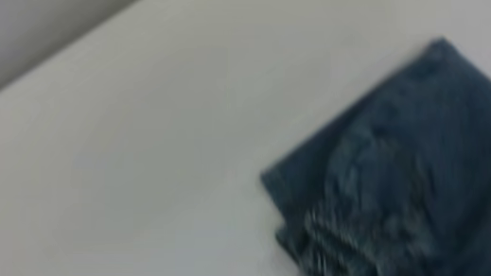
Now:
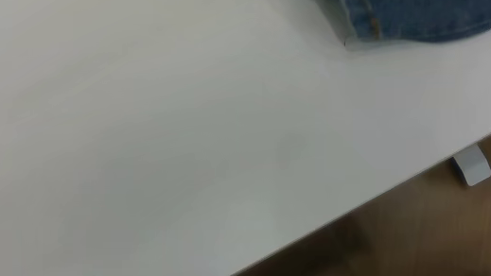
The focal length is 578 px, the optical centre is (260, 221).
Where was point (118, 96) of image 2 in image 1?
out of view
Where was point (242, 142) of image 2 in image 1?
out of view
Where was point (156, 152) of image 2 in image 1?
out of view
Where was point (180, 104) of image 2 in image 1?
out of view
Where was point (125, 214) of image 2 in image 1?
out of view
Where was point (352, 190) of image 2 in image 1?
out of view
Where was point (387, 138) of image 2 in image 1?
out of view
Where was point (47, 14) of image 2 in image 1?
out of view
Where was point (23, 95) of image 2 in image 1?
out of view
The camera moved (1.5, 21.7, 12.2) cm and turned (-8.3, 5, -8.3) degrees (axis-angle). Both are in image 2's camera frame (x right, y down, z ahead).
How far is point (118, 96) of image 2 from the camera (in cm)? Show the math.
In image 1: out of view, so can't triangulate
Depth ≈ 40.8 cm
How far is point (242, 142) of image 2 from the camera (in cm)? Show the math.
In image 1: out of view, so can't triangulate
Depth ≈ 39.5 cm
